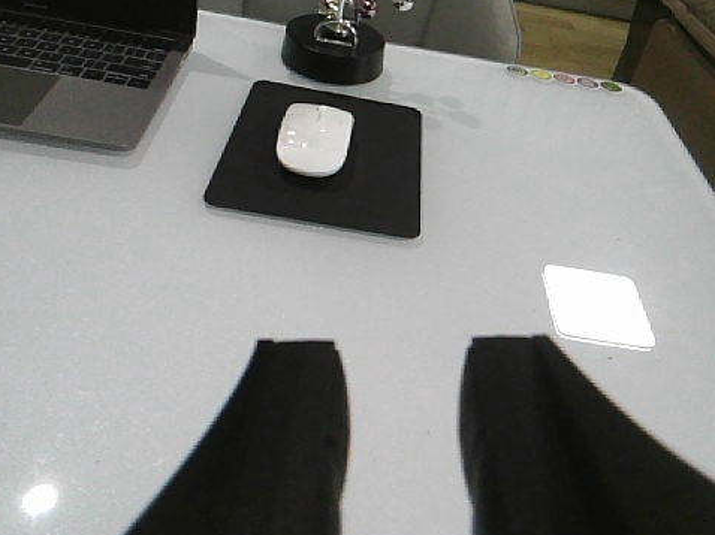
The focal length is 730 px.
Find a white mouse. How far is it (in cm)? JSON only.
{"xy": [313, 132], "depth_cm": 60.5}
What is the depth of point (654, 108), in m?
0.830
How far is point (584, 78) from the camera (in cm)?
86.3
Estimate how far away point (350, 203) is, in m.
0.573
